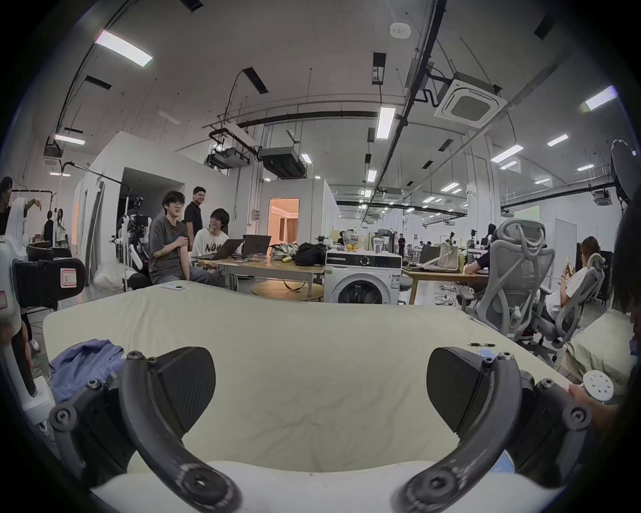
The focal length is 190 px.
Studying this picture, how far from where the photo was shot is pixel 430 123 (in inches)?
179.71

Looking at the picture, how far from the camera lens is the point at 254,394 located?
34.4cm

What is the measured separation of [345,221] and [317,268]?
6935 millimetres

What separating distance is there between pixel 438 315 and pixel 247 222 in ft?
20.124

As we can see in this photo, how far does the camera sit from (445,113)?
2161mm

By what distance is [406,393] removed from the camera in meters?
0.359

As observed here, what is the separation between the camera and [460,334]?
0.639 m

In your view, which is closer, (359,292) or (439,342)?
(439,342)

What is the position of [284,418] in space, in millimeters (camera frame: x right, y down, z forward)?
(-71, 326, 286)

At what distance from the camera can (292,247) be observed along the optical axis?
1.693 meters

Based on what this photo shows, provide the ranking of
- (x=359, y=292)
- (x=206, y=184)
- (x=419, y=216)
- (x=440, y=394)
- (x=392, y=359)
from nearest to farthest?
(x=440, y=394) → (x=392, y=359) → (x=359, y=292) → (x=206, y=184) → (x=419, y=216)

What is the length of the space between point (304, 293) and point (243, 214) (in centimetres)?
518.1

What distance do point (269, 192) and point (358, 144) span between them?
3.983 m

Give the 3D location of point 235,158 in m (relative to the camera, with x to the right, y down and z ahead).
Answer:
(-2.673, -3.107, 5.077)

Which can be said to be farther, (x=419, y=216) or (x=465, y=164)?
(x=419, y=216)

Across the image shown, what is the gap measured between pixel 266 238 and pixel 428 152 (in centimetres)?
788.5

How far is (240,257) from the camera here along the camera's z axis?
158.0 cm

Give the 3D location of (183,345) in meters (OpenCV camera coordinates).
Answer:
(-0.442, 0.286, 0.462)

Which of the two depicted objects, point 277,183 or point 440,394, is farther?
point 277,183

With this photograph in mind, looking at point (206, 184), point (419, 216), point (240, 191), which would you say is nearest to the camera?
point (206, 184)

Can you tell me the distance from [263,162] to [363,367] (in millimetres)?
5925

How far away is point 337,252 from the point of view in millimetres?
1438

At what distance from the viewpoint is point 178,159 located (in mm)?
3615
